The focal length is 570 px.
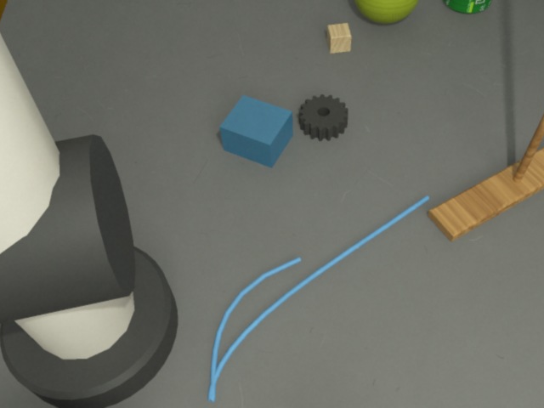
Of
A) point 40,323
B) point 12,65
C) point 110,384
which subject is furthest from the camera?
point 110,384

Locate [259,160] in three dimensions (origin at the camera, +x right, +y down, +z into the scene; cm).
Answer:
(-1.1, -4.0, 51.8)

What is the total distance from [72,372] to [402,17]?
1.527 feet

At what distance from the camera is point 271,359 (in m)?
0.417

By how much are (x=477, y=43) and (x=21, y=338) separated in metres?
0.509

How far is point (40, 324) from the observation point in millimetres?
340

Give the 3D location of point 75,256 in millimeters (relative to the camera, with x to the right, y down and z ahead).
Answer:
(-97, 26, 283)

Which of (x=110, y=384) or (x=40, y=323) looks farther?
(x=110, y=384)

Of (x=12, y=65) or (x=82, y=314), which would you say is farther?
(x=82, y=314)

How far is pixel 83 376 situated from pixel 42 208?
15.3 centimetres

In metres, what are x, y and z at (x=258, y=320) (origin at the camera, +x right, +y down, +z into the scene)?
(-0.010, 0.087, 0.431)

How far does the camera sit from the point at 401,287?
444 mm

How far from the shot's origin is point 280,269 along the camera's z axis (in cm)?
45.5

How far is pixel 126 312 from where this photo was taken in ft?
1.289

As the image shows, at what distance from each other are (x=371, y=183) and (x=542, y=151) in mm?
151

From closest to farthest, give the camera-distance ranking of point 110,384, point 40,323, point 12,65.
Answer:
point 12,65, point 40,323, point 110,384

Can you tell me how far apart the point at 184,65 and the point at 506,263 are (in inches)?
14.54

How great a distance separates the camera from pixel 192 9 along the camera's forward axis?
65.7cm

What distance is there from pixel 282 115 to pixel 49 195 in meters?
0.270

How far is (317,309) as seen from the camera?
0.437 m

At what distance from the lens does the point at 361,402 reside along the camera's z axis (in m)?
0.396

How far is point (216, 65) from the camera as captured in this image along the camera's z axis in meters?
0.601
